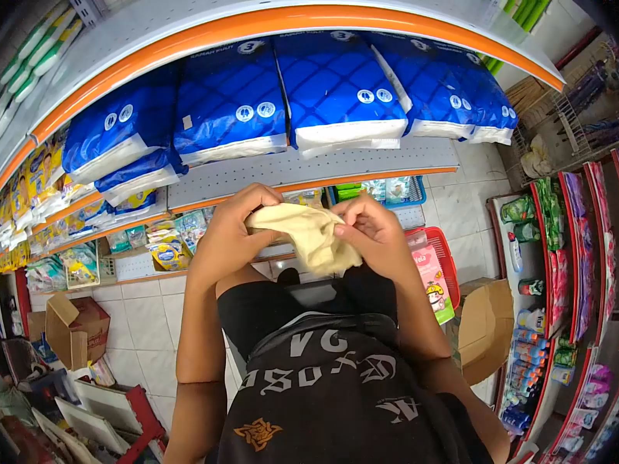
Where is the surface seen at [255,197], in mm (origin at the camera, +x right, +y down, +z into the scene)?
(-60, -38, 258)

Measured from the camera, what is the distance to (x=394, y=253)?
0.278 m

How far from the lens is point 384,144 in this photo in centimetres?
32.3

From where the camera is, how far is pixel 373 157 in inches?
24.91

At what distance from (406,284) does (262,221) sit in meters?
0.204

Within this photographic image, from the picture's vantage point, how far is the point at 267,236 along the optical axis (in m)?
0.275

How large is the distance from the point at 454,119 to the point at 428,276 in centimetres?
63.1

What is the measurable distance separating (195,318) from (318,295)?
393 mm

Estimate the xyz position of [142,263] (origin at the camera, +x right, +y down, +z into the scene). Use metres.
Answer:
(-0.741, 0.137, 0.855)

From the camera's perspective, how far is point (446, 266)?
3.084 ft

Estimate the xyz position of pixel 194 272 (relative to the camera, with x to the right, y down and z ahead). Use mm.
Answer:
(-135, 47, 252)

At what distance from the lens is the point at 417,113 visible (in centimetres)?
28.3

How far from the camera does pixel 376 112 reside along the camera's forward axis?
28.6cm

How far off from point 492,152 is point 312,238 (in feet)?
5.670

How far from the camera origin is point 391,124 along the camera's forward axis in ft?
0.947

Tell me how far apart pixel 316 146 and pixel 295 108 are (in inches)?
2.34

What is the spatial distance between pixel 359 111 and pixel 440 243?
84.2 cm

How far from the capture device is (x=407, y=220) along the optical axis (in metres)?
0.934
